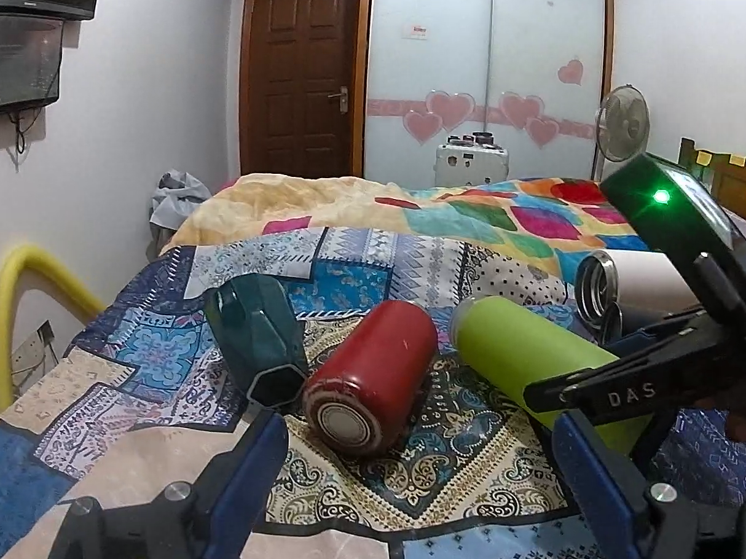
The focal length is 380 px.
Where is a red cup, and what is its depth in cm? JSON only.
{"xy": [357, 403], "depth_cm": 19.2}
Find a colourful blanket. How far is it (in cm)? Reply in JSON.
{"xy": [545, 222], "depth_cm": 84.0}
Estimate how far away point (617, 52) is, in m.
1.735
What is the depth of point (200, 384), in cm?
26.5
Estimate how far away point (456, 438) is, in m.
0.234
